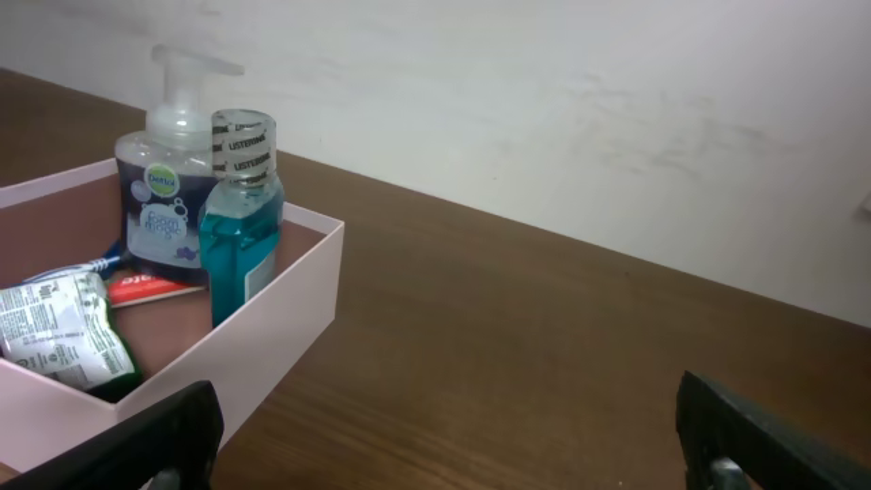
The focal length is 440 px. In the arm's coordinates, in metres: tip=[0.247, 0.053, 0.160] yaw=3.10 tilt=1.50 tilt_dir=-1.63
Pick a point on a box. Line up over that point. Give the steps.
Box: pixel (59, 208)
Going straight down, the gripper lands: below the image
Offset right in the image ≈ -0.251 m
Offset up in the image ≈ 0.217 m
Image right, in the arm's axes = (cos(yaw), sin(yaw)) = (cos(3.10), sin(3.10)) = (-0.999, 0.042)
Image up, in the arm's axes = (-sin(yaw), cos(yaw)) = (-0.042, -0.999)
Move = offset right · image right + offset up · image up = -0.251 · (-0.999, 0.042) + 0.217 · (-0.042, -0.999) = (0.242, -0.227) m
New position = tip + move = (0.247, 0.053) + (0.242, -0.227) = (0.489, -0.174) m
Length of the move = √(0.242² + (-0.227)²) = 0.332 m
Already lined up (within 0.02 m)? 0.332 ≥ 0.02, so no
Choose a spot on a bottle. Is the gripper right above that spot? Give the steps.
Bottle: pixel (240, 222)
Going straight down, the gripper lands: below the image
Offset right in the image ≈ -0.094 m
Offset up in the image ≈ 0.141 m
Image right, in the arm's axes = (cos(yaw), sin(yaw)) = (cos(3.10), sin(3.10)) = (-0.999, 0.042)
Image up, in the arm's axes = (-sin(yaw), cos(yaw)) = (-0.042, -0.999)
Move = offset right · image right + offset up · image up = -0.094 · (-0.999, 0.042) + 0.141 · (-0.042, -0.999) = (0.088, -0.145) m
New position = tip + move = (0.247, 0.053) + (0.088, -0.145) = (0.335, -0.092) m
Length of the move = √(0.088² + (-0.145)²) = 0.170 m
Lined up (within 0.02 m)? 0.170 ≥ 0.02, so no
